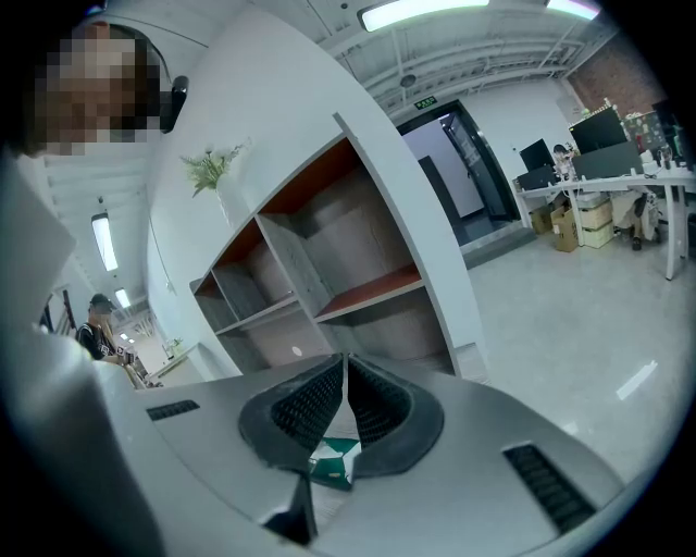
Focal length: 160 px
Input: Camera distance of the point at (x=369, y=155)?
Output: 0.332 meters or so.
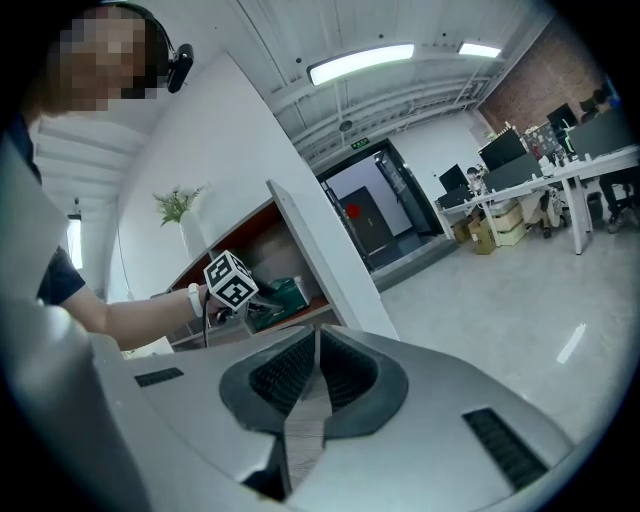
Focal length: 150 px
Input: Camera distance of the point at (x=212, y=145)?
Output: 0.511 meters or so.
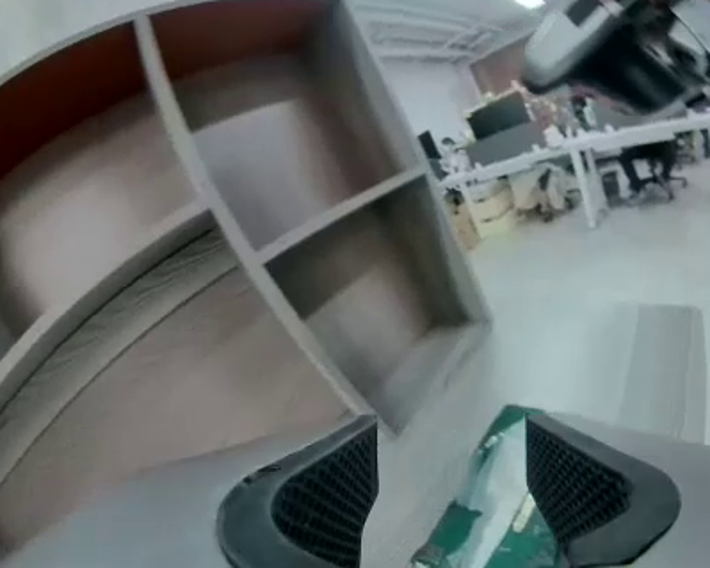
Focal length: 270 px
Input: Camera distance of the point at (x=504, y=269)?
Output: 1.963 meters or so.
